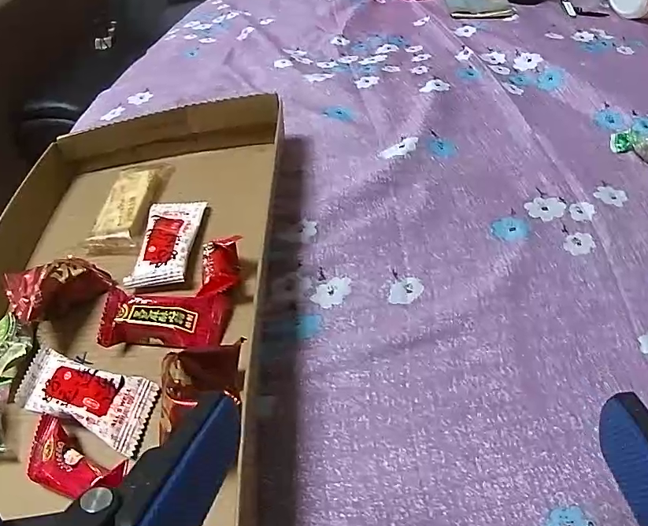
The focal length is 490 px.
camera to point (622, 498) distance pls around 15.1 centimetres
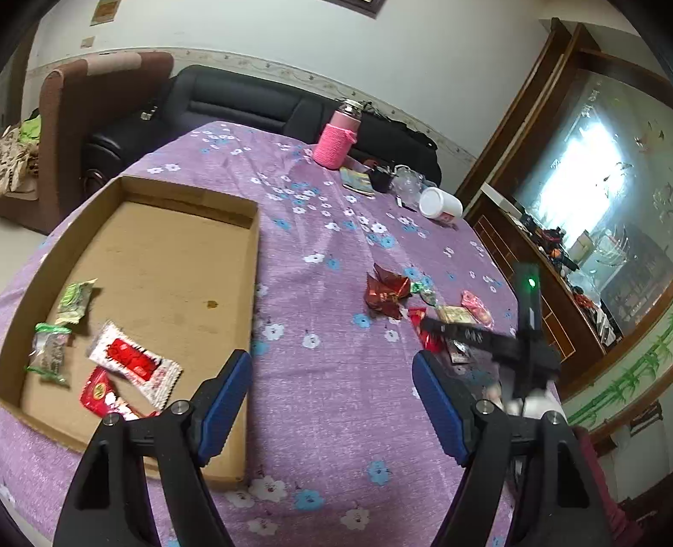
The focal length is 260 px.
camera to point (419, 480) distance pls around 17.8 centimetres
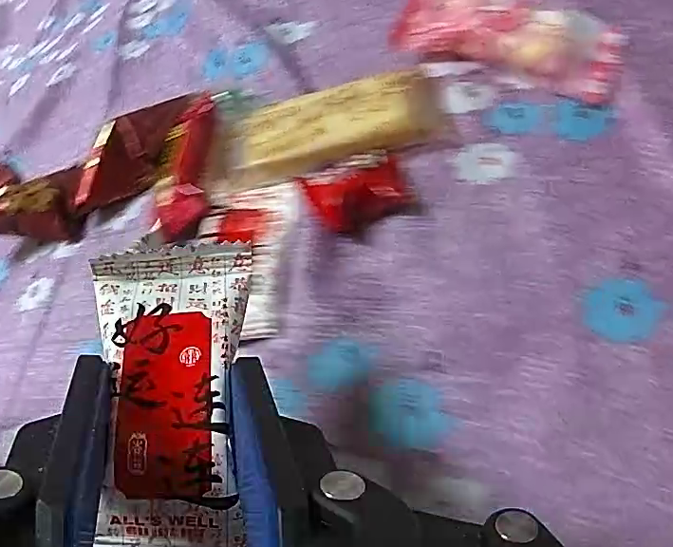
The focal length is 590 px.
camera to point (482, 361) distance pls around 15.6 centimetres
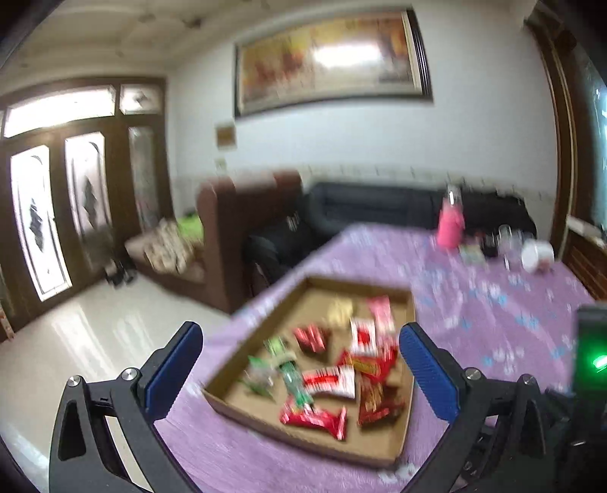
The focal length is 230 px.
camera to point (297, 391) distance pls around 22.1 centimetres
